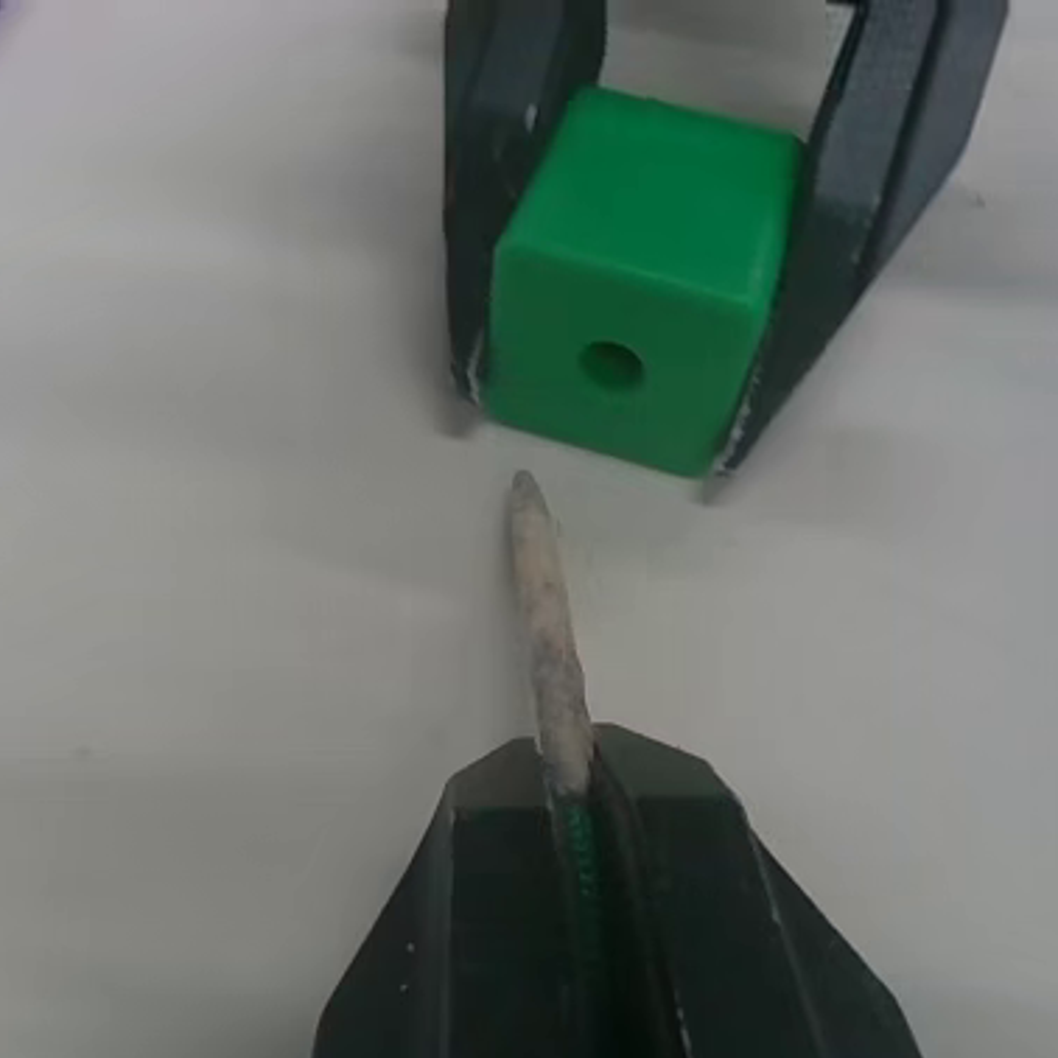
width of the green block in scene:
1.1 inches
